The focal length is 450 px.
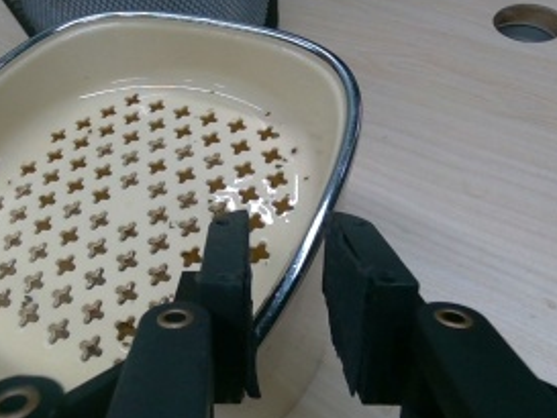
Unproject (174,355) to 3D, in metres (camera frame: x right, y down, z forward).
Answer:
(-0.014, 0.020, 0.060)

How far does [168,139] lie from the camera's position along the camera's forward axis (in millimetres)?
179

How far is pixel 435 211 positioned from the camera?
0.258m

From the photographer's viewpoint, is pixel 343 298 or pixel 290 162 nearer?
pixel 343 298

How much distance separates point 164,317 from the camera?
69 mm

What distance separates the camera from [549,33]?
1.137ft

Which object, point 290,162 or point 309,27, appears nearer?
point 290,162

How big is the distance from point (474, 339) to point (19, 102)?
188mm

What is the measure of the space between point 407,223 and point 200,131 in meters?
0.134

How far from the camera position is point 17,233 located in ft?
0.530

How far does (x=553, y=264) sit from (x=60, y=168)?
0.787 feet

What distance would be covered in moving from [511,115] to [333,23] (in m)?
0.158

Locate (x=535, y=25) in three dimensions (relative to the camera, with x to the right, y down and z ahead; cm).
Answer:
(19.6, -14.1, 35.6)

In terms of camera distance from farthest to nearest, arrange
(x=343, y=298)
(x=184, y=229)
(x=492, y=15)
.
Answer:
(x=492, y=15) → (x=184, y=229) → (x=343, y=298)

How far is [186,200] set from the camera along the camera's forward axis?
0.536 feet

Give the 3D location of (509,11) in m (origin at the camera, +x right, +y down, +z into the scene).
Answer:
(0.178, -0.154, 0.359)

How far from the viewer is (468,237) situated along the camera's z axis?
24.6cm

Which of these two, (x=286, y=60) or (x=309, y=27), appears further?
(x=309, y=27)

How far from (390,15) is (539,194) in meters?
0.194

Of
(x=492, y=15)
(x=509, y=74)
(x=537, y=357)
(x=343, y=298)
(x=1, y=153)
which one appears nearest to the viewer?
(x=343, y=298)

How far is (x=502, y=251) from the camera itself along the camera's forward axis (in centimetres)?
24.0

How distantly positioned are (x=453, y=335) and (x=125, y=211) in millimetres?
128

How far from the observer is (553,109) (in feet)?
0.962
